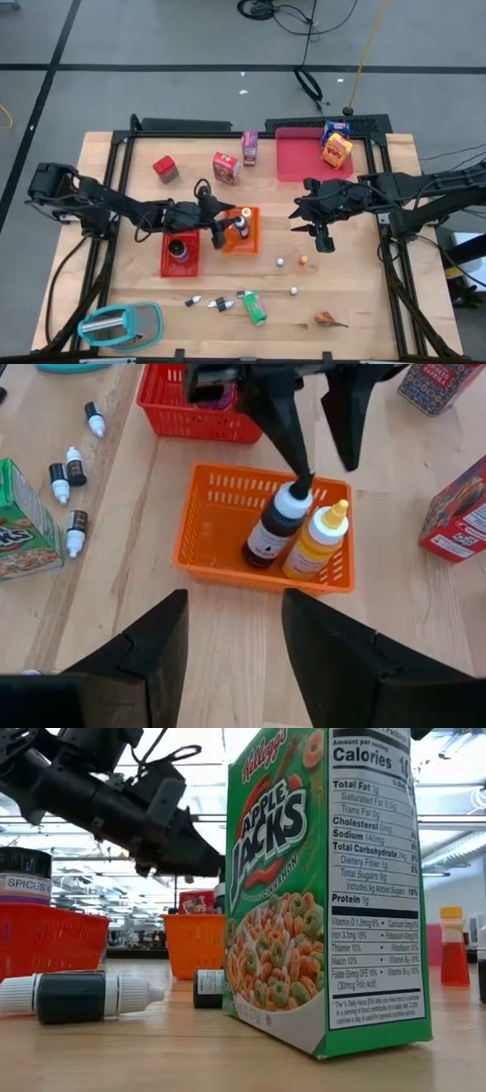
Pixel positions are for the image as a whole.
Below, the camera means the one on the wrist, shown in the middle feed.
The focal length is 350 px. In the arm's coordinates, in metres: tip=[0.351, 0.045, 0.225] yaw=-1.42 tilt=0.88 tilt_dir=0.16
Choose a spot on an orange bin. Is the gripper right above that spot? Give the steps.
Orange bin: at (209, 523)
Going straight down, the gripper lands at: (213, 694)
Gap right in the image ≈ -0.002 m
Gap up in the image ≈ 0.166 m
Image right, in the arm's axes = (cos(yaw), sin(yaw)) = (cos(-1.42), sin(-1.42)) = (0.150, -0.989)
Image up, in the arm's axes = (-sin(yaw), cos(yaw)) = (0.989, 0.150)
Move = gap right · image right + gap up · image up = -0.002 · (0.150, -0.989) + 0.166 · (0.989, 0.150) = (0.164, 0.027) m
Goal = tip + move = (0.351, 0.045) + (0.164, 0.027) = (0.515, 0.072) m
Distance to move = √(0.164² + 0.027²) = 0.166 m
Lined up (within 0.02 m)? 0.166 ≥ 0.02, so no
